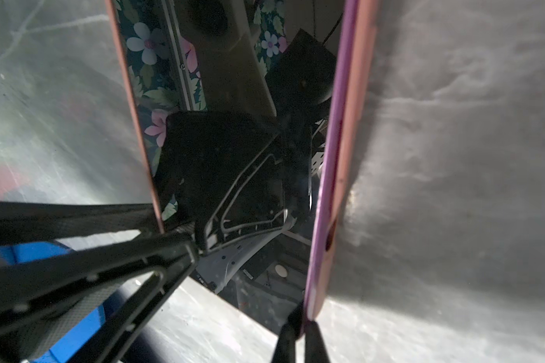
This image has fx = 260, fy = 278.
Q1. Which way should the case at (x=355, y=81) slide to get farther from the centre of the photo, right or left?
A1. Right

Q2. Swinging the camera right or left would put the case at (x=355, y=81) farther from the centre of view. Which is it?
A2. Left

